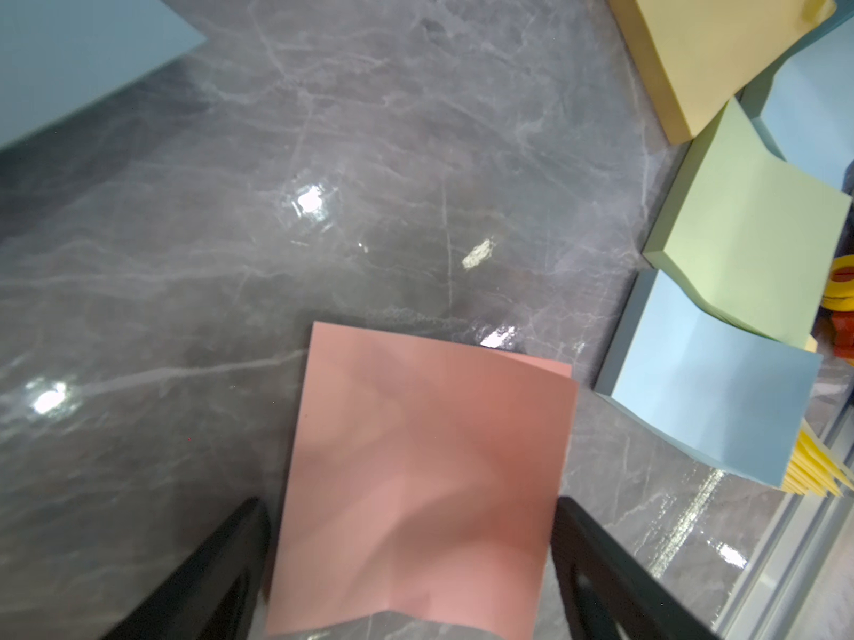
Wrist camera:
If you pan a magnifier downward starting at the photo's top edge, which of the pink page located at (427, 465) or the green page located at (744, 236) does it pass over first?
1) the green page
2) the pink page

1)

After turning the picture upside down, would the pink page located at (427, 465) end up nearer the bottom edge than the green page located at (744, 236)?
1) no
2) yes

1)

In a left-right mirrored copy of the photo, which side of the blue page located at (712, 385) is the pink page located at (427, 465) on, left or right?
1) right
2) left

1)

Which direction should the pink page located at (427, 465) be nudged, left or right, to bring it sideways toward the green page located at (744, 236) in the picture?
1) right
2) left

1)

If the blue page located at (712, 385) were pushed to the right in the image, would it end up nearer the photo's centre?
1) yes
2) no

2)

Does the pink page located at (427, 465) fail to be farther from the lens than the green page located at (744, 236)?
1) no
2) yes

2)

